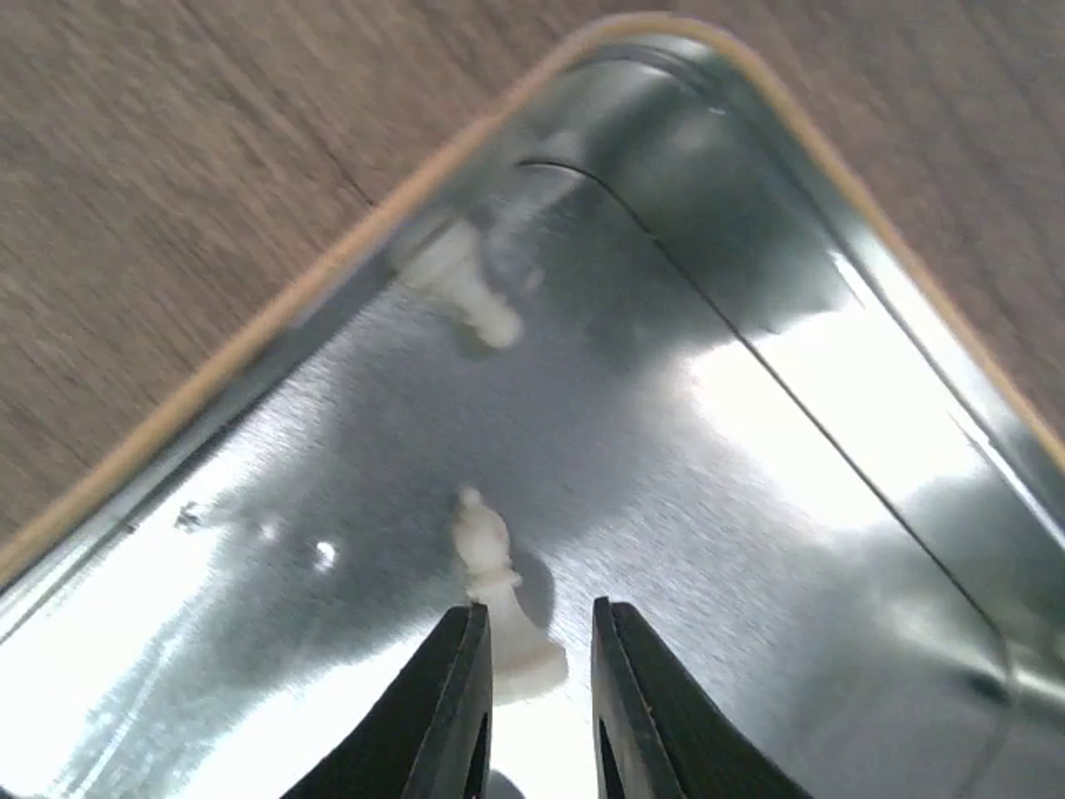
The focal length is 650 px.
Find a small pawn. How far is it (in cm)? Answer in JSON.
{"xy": [530, 666], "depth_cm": 13.1}
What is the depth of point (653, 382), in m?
0.139
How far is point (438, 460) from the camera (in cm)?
12.7
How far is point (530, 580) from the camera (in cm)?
13.2
